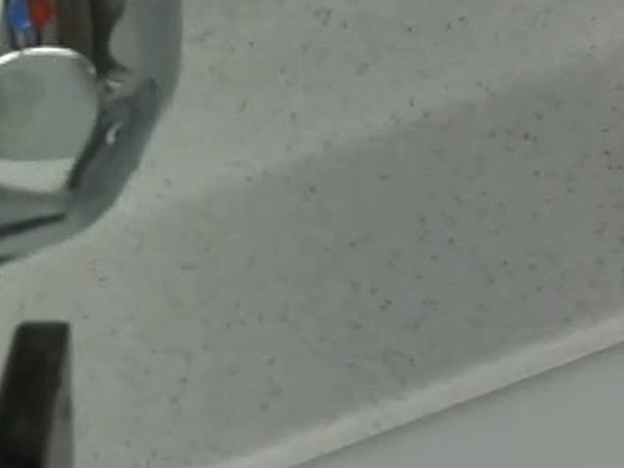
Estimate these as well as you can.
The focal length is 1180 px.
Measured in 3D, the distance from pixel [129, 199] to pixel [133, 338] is 5.0 cm.
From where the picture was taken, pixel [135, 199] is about 37.2 cm away.
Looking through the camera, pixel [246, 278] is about 35.7 cm away.
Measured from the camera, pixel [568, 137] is 38.5 cm away.
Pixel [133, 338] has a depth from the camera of 34.6 cm.
